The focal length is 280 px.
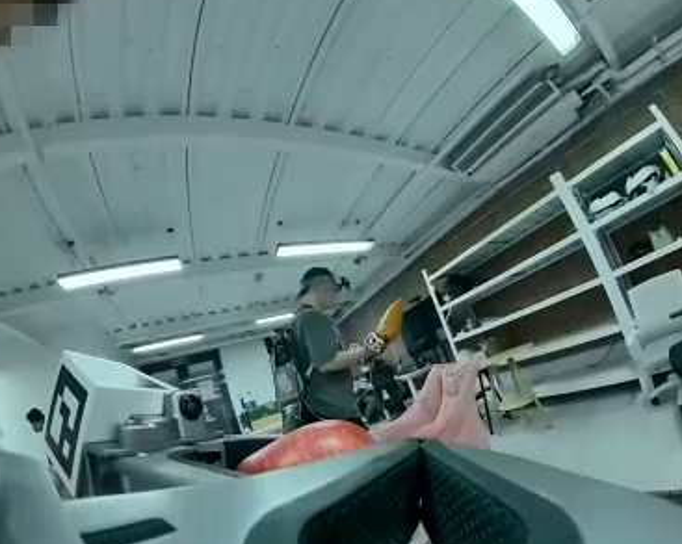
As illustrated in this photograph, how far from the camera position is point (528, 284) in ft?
8.913

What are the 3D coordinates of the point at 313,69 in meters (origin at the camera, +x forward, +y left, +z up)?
(1.742, 0.249, 1.349)

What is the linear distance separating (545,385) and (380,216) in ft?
9.411

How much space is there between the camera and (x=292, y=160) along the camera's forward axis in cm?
249.1

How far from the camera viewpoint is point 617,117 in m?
1.684

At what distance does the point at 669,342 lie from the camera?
1001 millimetres

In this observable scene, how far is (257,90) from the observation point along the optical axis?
1.805 metres

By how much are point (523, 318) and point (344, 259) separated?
8.991ft

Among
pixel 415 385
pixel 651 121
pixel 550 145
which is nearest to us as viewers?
pixel 651 121

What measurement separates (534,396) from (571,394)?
0.752 metres

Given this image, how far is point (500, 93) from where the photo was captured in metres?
1.879

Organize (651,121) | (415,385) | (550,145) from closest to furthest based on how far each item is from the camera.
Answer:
(651,121), (550,145), (415,385)

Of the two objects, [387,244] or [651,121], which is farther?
[387,244]

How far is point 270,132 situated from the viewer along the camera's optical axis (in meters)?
2.026

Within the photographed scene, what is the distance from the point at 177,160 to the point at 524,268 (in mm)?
3159

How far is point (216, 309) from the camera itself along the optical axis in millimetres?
4997

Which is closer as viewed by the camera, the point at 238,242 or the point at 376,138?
the point at 376,138

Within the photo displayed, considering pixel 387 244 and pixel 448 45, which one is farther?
pixel 387 244

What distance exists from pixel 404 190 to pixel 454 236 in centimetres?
112.7

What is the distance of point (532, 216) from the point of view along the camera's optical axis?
7.335ft

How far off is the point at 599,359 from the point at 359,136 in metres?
3.199

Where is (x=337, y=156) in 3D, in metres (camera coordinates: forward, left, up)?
(2.568, 0.064, 1.058)

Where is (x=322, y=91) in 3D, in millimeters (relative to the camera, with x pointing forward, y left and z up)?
(1918, 187, 1293)
